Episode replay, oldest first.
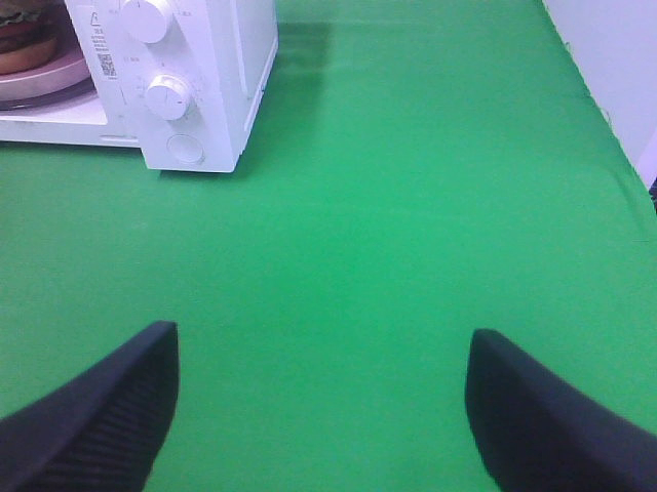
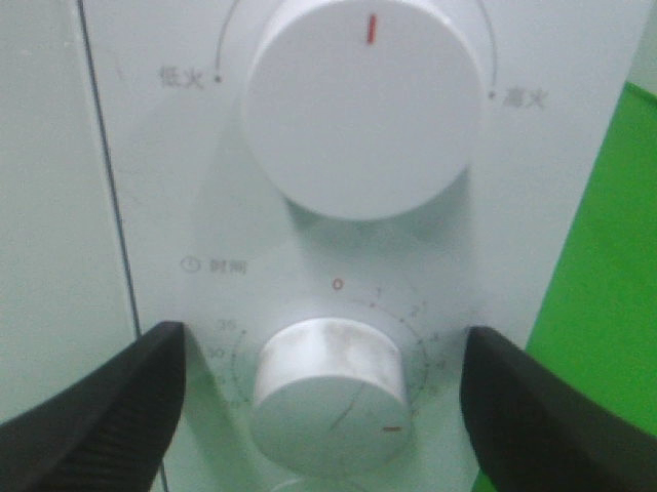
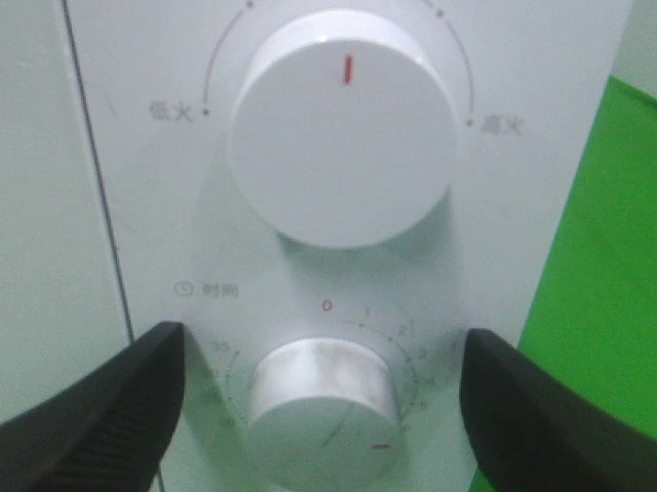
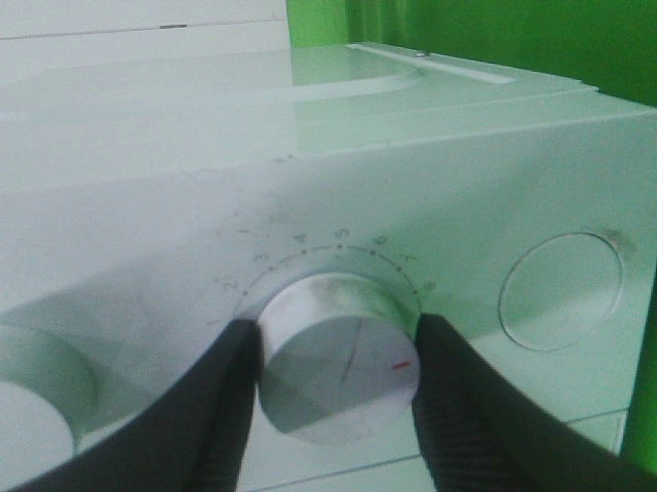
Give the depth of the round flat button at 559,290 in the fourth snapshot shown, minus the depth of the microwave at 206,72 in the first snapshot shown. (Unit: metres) -0.32 m
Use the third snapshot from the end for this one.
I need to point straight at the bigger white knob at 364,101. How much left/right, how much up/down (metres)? right by 0.00 m and up by 0.06 m
